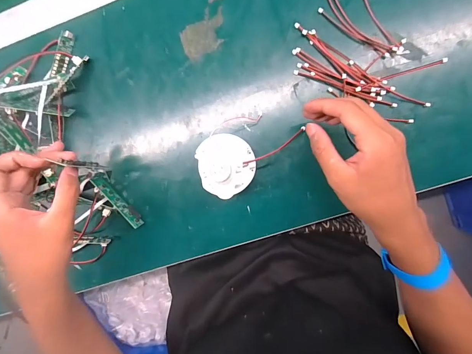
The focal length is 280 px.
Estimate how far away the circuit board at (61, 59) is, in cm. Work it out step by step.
Edge pixels: (69, 30), (57, 76)
Physical size: about 5.9 cm
Apparent size = sqrt((69 - 57)^2 + (76 - 30)^2) = 48 px
Depth = focal length * physical size / apparent size = 280 * 5.9 / 48 = 34.4 cm
